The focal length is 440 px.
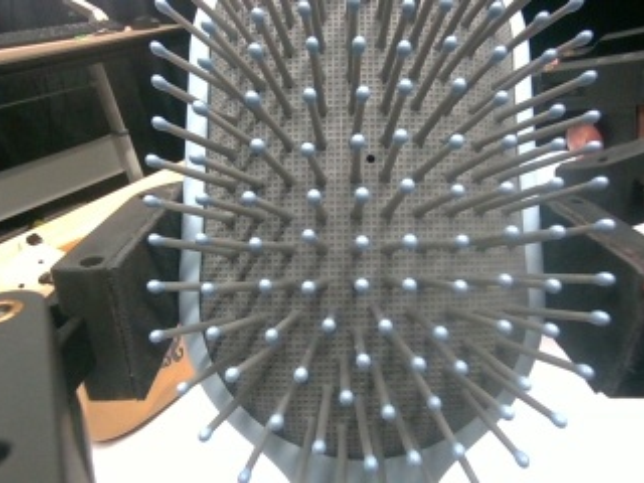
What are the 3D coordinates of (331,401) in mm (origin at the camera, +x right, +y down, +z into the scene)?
(2, 31, 84)

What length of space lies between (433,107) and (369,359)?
0.054 metres

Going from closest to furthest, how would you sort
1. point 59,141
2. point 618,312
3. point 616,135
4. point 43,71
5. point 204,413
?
1. point 618,312
2. point 616,135
3. point 204,413
4. point 43,71
5. point 59,141

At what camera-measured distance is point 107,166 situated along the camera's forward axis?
5.659ft

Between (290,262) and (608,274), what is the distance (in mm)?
56

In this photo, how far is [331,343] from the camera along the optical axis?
86mm

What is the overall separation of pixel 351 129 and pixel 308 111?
11 mm

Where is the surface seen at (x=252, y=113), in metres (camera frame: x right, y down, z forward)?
(-0.013, -0.025, 0.085)

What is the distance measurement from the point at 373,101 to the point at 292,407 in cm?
6.4

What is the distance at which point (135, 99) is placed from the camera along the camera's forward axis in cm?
178.5

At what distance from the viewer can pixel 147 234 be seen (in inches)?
3.13

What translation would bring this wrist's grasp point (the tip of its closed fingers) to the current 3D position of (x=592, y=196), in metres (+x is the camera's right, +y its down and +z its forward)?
(0.065, -0.008, 0.008)

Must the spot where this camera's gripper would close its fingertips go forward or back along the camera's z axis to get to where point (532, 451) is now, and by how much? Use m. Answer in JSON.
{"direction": "forward", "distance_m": 0.081}

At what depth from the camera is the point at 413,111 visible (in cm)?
9.2

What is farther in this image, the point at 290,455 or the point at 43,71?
the point at 43,71

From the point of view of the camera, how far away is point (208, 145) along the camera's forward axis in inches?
3.38

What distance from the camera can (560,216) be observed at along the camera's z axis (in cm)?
8.1

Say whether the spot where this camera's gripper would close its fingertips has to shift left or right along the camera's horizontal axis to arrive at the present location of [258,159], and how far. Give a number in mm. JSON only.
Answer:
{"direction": "left", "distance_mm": 21}

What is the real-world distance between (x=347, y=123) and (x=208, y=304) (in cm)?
4.6

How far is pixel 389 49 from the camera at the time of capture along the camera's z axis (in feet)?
0.275

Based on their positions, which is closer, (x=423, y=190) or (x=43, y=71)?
(x=423, y=190)

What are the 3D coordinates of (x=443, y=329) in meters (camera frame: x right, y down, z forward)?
(0.023, 0.017, 0.082)

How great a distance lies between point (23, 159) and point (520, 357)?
1.865 m

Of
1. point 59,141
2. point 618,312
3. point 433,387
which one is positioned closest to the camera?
point 618,312

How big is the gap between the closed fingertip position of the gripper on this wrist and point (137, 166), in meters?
1.811

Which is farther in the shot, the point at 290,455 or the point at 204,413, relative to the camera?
the point at 204,413

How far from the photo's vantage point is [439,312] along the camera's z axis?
0.087 m
